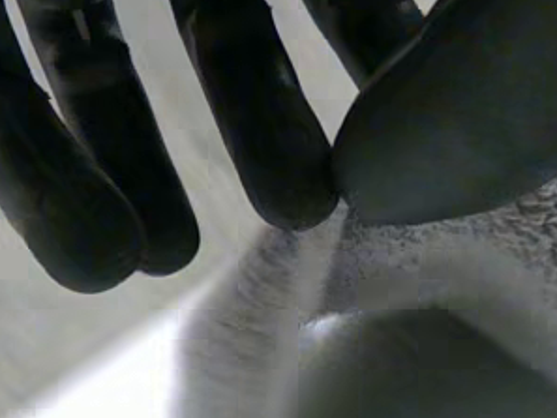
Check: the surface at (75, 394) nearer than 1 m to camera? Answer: Yes
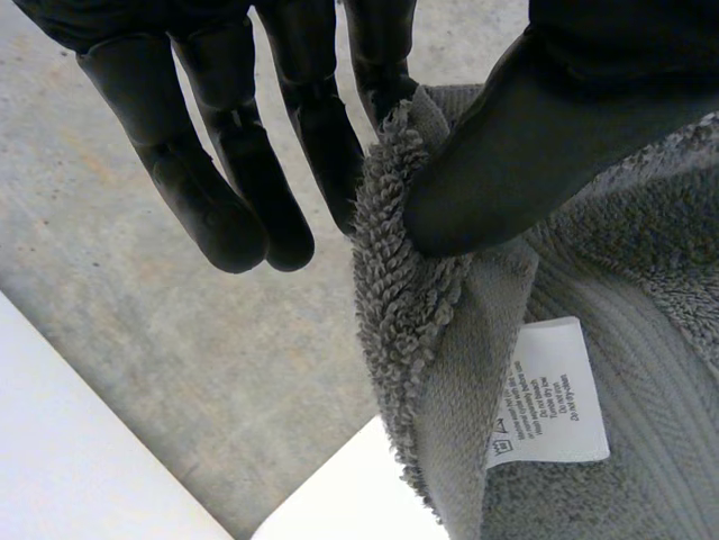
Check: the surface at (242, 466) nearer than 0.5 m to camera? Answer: No
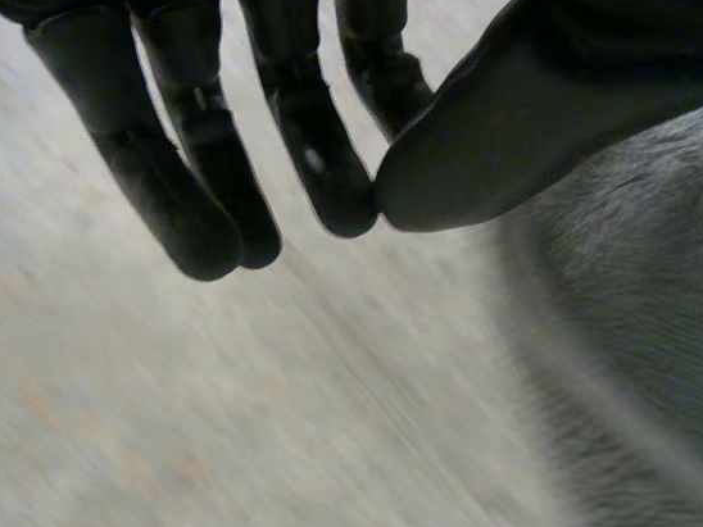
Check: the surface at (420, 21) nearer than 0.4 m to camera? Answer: No
